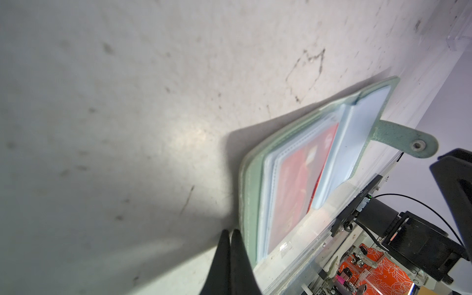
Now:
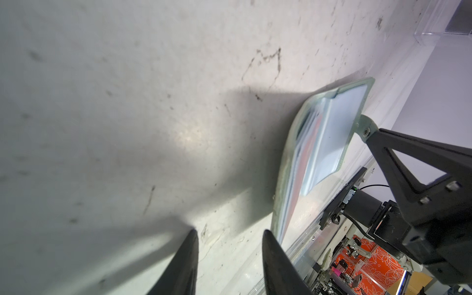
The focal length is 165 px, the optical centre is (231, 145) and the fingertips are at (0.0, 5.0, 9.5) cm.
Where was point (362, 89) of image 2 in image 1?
[385, 91]
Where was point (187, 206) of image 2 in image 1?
[219, 207]
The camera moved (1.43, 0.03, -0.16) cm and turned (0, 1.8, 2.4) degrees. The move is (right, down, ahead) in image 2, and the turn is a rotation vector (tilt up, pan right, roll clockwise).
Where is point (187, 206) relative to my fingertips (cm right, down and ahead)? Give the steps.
In image 1: (219, 207)
Lens distortion: small
Corrected for the turn = (219, 207) rotated by (0, -1.8, -2.4) degrees = (216, 208)
Disparity in x = 216 - 187 = 29 px
Pixels from centre = 216 - 231 = -15 px
Depth = (focal length · move right - pixels from centre · move ahead) / disparity = (165 · 1.43 - (-15) · (-0.16)) / 29 = (235.95 - 2.4) / 29 = 233.55 / 29 = 8.1 cm
Right of the camera ≈ -2.2 cm
Down from the camera ≈ 2.8 cm
Offset = (right, down, depth) - fingertips = (-2.2, 2.8, 8.1) - (0.0, 5.0, 9.5) = (-2.2, -2.2, -1.4) cm
Would the fingertips close on that exact spot? no
